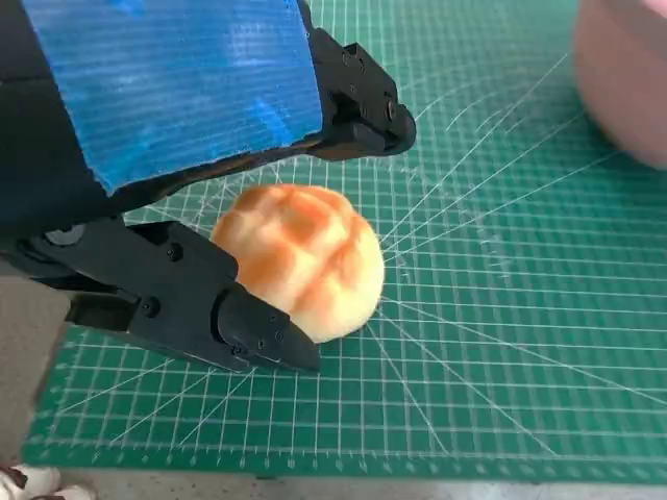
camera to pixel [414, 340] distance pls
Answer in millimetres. 191 mm
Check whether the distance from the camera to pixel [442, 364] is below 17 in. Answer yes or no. yes
